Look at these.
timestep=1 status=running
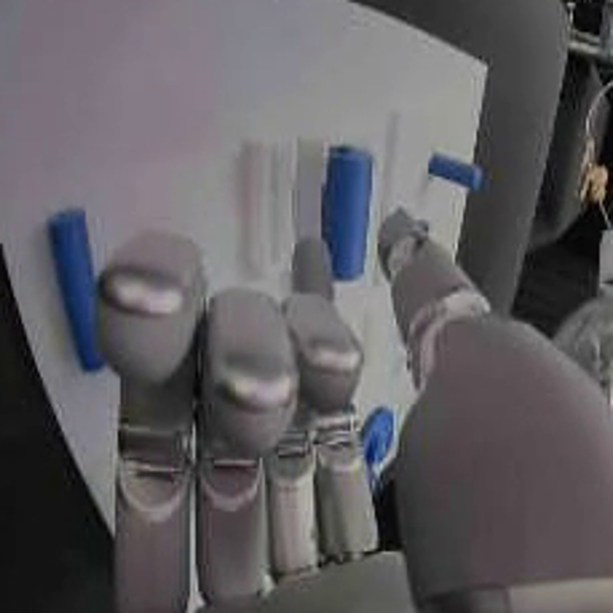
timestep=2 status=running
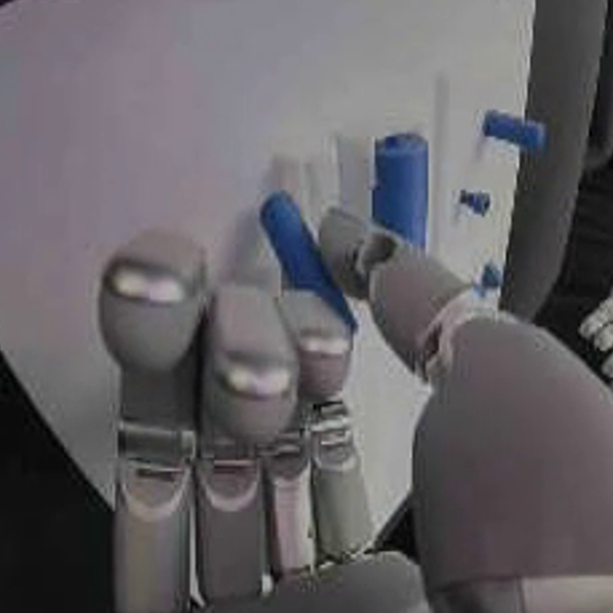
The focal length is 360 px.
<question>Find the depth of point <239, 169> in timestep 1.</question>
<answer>0.170 metres.</answer>
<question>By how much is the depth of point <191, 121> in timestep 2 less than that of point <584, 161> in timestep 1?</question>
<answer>1.035 metres.</answer>
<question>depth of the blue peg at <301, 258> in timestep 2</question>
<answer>0.125 metres.</answer>
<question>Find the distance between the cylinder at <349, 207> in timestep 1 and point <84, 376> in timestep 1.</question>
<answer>0.144 metres.</answer>
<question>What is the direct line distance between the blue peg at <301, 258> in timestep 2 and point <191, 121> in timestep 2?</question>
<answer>0.054 metres.</answer>
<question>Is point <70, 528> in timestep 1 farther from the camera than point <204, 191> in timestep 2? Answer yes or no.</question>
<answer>Yes.</answer>
